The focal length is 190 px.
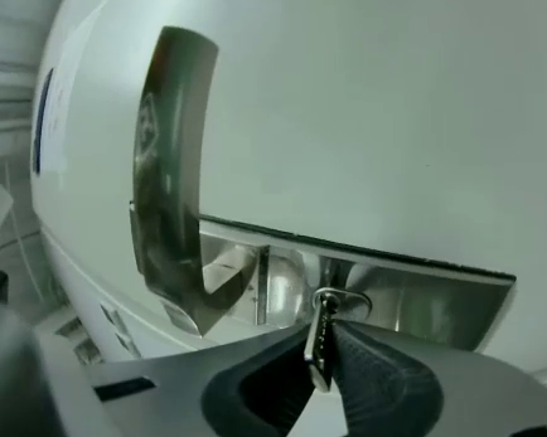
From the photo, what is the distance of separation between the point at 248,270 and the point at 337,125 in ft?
0.363

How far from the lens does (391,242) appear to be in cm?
10.4

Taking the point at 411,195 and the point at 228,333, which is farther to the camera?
the point at 228,333

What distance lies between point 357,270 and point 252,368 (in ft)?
0.267

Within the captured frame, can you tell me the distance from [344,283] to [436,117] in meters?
0.122

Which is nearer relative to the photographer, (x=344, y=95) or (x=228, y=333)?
(x=344, y=95)

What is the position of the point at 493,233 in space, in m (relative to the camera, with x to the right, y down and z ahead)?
(0.143, 0.008, 0.073)

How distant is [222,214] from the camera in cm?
14.6

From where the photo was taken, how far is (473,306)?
0.080 m

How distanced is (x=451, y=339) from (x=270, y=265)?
15.7 cm

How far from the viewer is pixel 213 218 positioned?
0.490 ft

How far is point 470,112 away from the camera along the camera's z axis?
6.8cm

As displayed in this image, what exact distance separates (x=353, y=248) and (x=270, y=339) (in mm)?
74

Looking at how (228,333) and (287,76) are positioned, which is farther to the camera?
(228,333)

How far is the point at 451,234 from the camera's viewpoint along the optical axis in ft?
0.284

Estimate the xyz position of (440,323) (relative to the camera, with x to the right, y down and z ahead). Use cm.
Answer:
(11.7, 7.7, 9.1)

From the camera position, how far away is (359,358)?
0.227 ft

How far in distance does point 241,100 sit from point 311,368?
17.1 cm

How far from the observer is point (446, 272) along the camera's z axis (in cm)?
8.7

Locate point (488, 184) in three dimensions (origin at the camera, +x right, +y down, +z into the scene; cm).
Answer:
(13.1, -2.5, 7.1)

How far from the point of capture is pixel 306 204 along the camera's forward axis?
0.120 m
